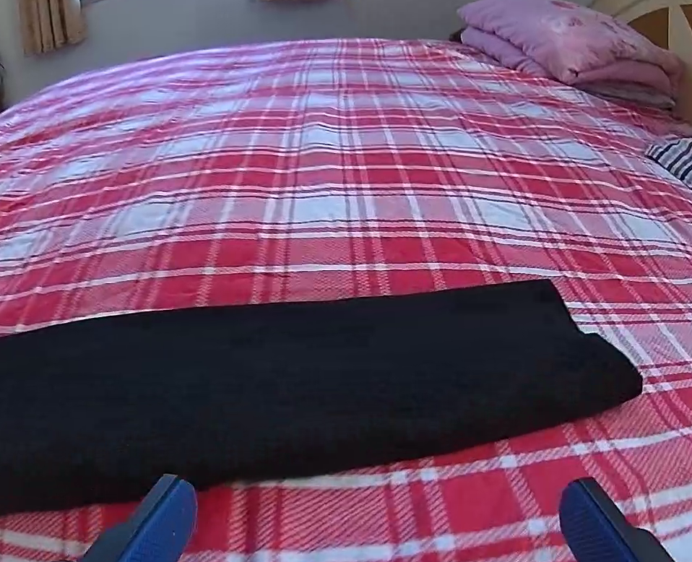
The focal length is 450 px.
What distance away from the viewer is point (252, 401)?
0.229 metres

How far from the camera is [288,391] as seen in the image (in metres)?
0.233

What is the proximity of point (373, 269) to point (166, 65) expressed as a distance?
105.3cm

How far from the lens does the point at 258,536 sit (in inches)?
6.47

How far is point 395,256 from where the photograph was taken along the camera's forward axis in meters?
0.337

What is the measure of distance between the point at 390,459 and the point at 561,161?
45.7cm

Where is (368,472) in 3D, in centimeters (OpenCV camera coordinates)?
(1.0, 8.9, 19.3)

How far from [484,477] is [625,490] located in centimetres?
7.1

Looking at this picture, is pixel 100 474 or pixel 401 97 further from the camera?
pixel 401 97

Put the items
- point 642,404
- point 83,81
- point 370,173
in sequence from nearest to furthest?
1. point 642,404
2. point 370,173
3. point 83,81

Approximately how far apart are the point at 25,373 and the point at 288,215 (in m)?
0.249

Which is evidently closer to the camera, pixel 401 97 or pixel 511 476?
pixel 511 476

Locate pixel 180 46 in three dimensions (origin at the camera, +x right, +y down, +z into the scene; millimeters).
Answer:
(-846, -1222, 1926)

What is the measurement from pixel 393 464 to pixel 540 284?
0.181m

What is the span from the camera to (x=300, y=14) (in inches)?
73.37

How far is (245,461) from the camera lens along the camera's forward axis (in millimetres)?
195

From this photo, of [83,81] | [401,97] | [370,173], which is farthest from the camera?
[83,81]

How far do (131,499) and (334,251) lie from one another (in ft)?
0.746

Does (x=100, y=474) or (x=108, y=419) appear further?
(x=108, y=419)

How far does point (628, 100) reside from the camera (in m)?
0.825

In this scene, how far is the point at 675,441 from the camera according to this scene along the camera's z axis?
0.595ft

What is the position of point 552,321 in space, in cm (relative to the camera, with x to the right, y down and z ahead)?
(13.8, 2.4, 27.2)

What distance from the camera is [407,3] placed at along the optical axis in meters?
1.826
